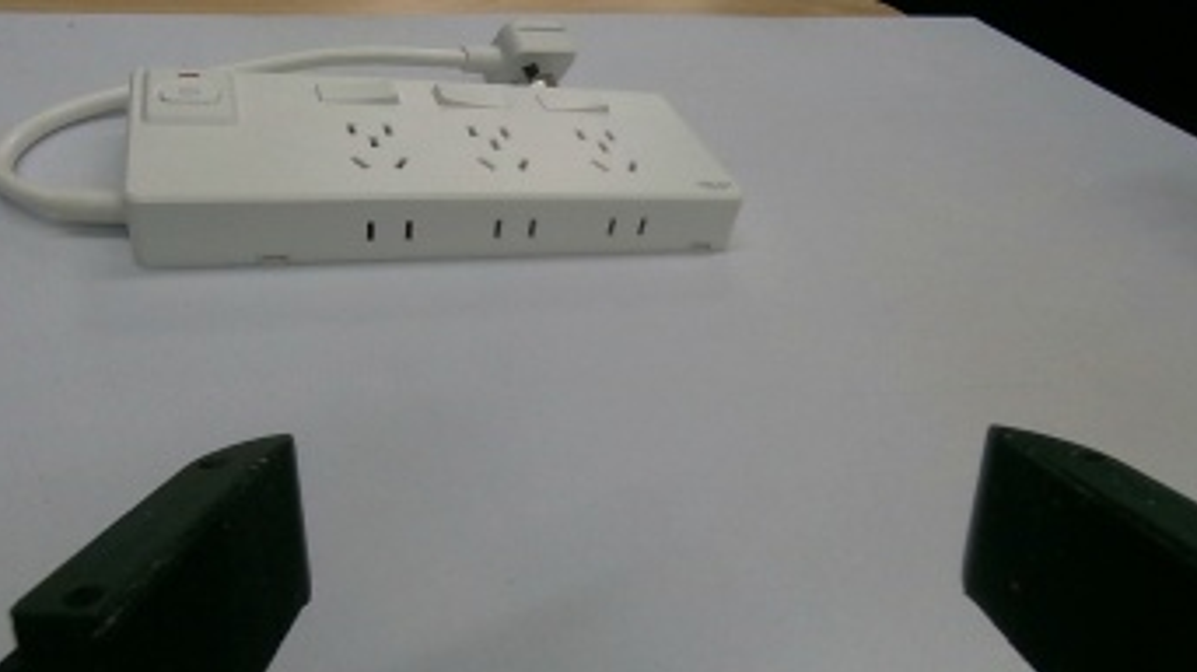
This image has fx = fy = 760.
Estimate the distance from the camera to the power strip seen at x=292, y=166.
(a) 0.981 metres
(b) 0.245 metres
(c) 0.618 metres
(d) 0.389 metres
(b)
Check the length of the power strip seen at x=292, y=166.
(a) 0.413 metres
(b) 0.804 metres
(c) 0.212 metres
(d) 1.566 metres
(c)
